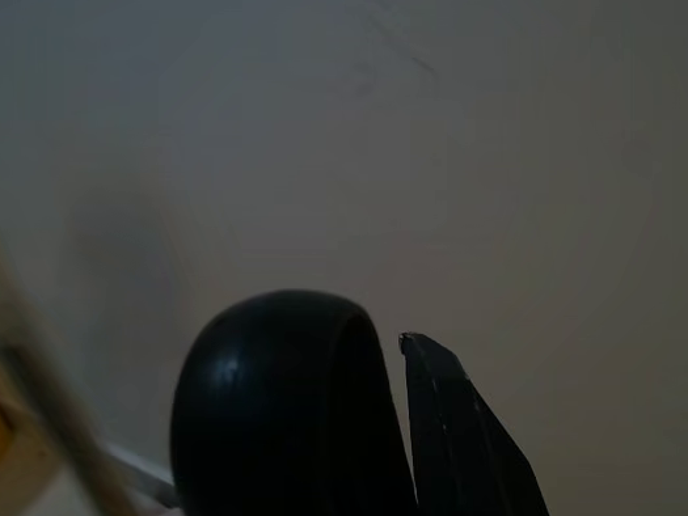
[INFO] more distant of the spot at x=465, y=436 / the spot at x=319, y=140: spot at x=319, y=140
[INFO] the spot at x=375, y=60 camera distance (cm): 28.6
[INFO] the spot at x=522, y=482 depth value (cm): 7.4
